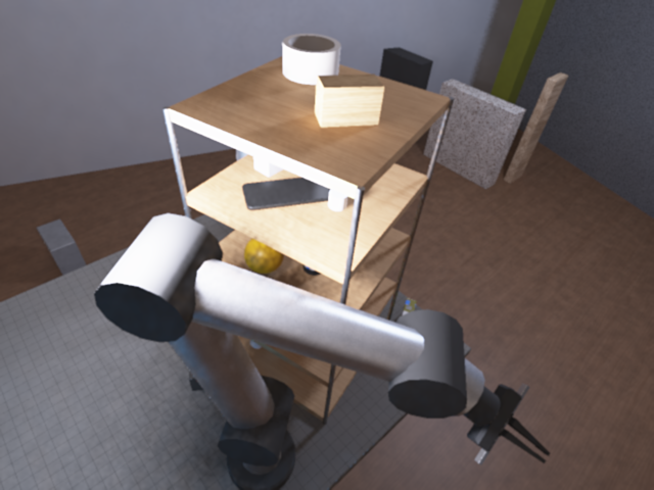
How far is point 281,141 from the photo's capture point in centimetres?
54.3

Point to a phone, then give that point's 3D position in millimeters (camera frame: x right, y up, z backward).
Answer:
(283, 193), at (-73, 87, -702)

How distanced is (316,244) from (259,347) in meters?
0.47

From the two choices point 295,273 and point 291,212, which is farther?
point 295,273

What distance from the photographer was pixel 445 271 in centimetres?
241.3

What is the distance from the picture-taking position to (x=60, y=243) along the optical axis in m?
2.04

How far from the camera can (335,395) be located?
37.09 inches

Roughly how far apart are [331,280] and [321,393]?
31.5 cm

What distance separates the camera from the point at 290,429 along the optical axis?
0.90 metres

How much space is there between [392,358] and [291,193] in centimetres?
32.1

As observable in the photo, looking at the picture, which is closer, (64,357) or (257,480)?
(257,480)

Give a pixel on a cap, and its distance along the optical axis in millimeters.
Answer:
(337,200), 675 millimeters

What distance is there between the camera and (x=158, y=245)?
462mm

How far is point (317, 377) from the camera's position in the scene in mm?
809

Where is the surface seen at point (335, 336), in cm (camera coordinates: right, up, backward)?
(1.1, -11.3, -51.5)

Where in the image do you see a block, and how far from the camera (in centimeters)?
[348,100], 55.9 centimeters

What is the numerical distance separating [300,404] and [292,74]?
68.3 centimetres

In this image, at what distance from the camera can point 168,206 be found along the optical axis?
265.8 centimetres

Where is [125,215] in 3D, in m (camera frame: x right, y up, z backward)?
(-1.244, 0.180, -2.566)

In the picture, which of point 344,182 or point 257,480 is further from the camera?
point 257,480
